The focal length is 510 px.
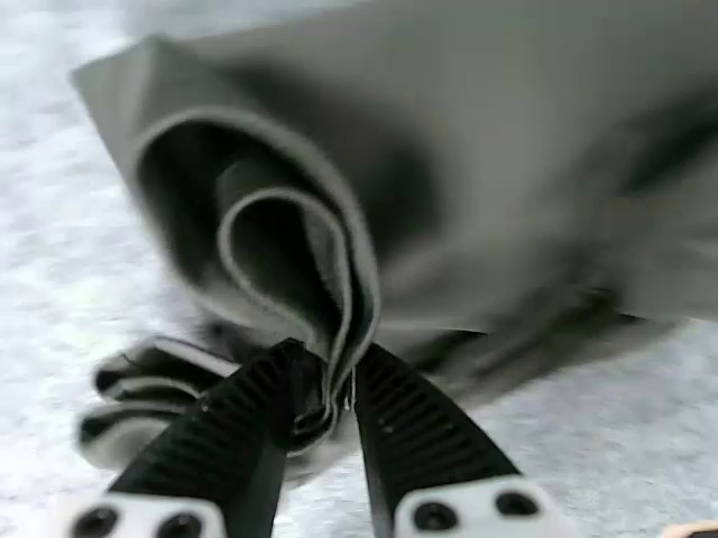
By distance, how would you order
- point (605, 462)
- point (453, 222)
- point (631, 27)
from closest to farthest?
1. point (631, 27)
2. point (453, 222)
3. point (605, 462)

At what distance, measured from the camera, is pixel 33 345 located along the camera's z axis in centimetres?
18.6

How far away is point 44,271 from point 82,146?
4.9 centimetres

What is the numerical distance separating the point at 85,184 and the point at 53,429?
117mm

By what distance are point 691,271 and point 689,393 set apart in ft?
0.237

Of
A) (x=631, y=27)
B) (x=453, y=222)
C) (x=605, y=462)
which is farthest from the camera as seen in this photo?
(x=605, y=462)

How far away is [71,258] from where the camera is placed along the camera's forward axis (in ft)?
0.545

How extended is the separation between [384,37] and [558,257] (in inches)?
3.23

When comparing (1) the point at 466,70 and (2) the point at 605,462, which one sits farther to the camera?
(2) the point at 605,462

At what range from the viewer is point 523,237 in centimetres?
15.3

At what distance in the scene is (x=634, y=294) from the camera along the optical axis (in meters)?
0.156

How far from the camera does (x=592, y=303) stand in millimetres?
158

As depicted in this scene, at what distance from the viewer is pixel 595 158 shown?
144 millimetres

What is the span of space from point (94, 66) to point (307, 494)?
0.627 feet

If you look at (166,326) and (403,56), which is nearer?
(403,56)

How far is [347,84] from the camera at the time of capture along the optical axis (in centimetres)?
13.5

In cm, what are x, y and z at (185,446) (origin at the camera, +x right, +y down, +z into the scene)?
(-2.7, 3.2, 8.8)

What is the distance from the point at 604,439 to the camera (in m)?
0.211

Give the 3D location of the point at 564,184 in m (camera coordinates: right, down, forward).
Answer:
(0.063, -0.022, 0.147)

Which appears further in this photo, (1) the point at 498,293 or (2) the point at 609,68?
(1) the point at 498,293

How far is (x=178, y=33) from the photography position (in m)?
0.129

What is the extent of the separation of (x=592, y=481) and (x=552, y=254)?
129mm

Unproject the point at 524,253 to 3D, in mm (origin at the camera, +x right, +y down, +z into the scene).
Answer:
(54, -3, 155)
